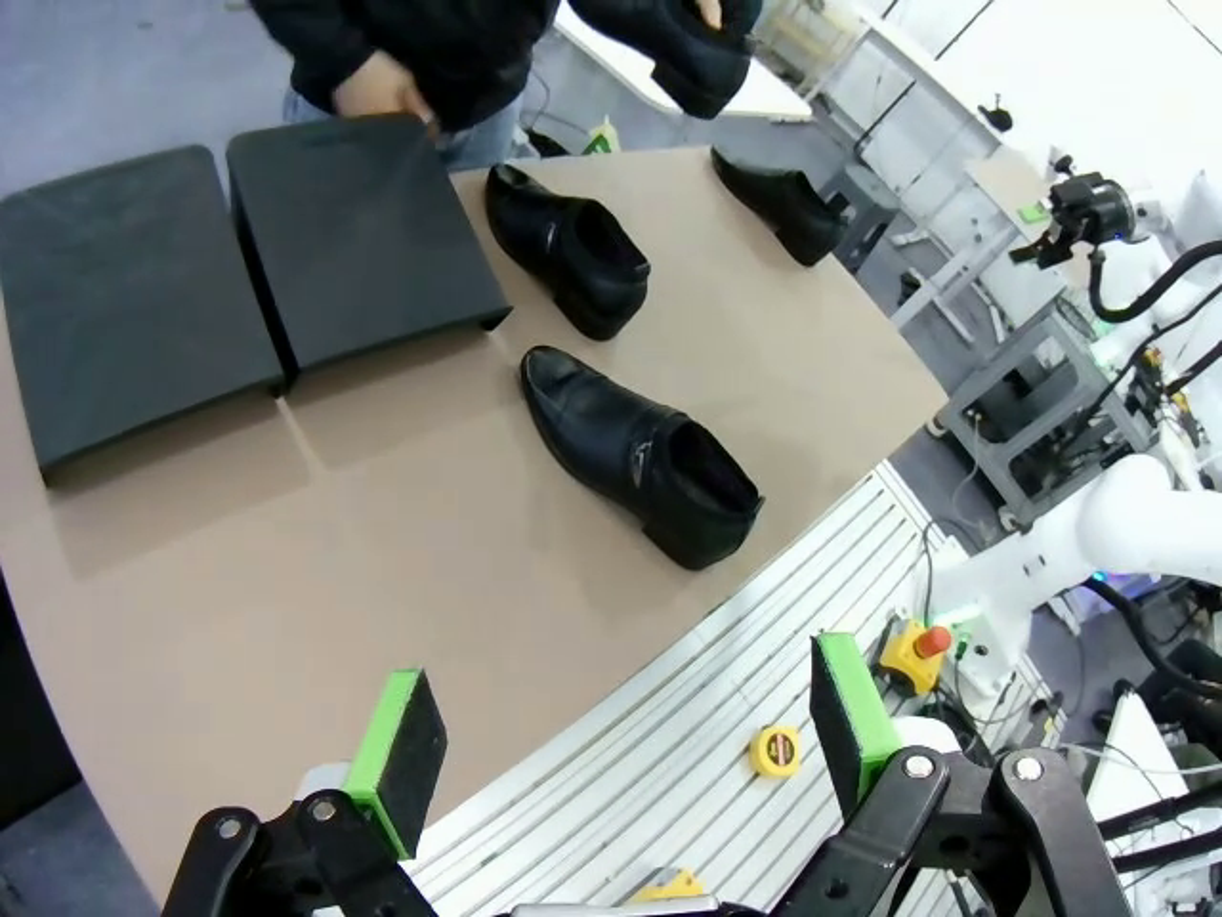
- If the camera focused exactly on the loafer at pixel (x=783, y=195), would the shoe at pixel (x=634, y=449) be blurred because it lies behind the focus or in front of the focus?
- in front of the focus
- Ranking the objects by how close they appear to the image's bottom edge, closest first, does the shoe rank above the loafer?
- yes
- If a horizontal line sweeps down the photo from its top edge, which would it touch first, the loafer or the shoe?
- the loafer
